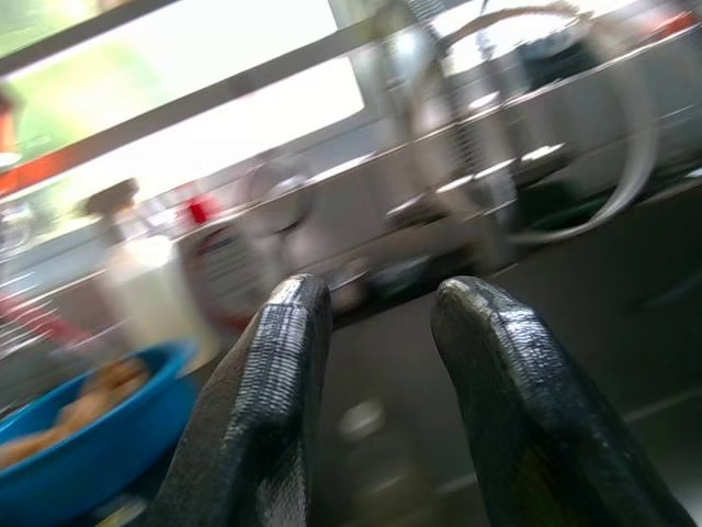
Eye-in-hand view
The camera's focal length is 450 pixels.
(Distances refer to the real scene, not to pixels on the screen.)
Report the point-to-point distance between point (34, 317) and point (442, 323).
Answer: ~44.7 cm
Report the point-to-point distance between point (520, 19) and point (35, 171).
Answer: ~49.1 cm
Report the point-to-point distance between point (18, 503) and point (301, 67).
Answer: ~42.6 cm
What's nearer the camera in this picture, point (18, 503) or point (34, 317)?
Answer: point (18, 503)
